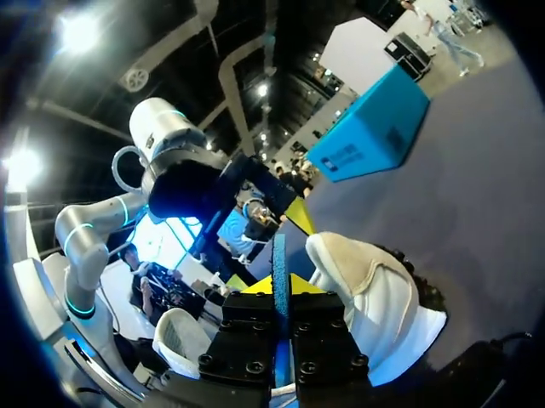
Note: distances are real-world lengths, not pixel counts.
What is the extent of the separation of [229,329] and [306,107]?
837.3 centimetres

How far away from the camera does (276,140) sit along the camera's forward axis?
7747 mm

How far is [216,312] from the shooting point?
1.38 meters

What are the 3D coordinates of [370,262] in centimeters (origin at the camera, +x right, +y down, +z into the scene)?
(4.8, 3.0, 8.9)

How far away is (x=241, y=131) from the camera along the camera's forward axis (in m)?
7.11

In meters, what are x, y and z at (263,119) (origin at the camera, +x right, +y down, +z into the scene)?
(-0.953, -4.126, 7.477)

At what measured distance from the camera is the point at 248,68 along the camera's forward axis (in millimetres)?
5123

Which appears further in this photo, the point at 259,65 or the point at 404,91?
the point at 259,65

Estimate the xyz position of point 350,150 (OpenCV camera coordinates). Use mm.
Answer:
(156, -138, 389)

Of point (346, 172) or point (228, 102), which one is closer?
point (346, 172)

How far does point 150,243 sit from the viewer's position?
149.7 centimetres

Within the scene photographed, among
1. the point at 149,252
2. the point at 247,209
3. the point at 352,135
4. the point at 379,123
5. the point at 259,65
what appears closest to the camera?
the point at 379,123

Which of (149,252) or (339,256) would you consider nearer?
(339,256)

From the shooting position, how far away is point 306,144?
730.8cm

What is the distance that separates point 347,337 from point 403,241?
0.17m

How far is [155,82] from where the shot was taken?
326.2 cm

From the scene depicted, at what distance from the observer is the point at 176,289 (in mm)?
1255

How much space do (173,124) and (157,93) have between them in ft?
20.33

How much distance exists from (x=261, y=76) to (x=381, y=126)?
7658 millimetres

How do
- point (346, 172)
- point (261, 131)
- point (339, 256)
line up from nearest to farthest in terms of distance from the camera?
1. point (339, 256)
2. point (346, 172)
3. point (261, 131)

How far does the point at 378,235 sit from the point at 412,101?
36.4 centimetres

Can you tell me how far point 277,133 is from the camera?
25.253ft

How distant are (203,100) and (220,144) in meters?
2.16
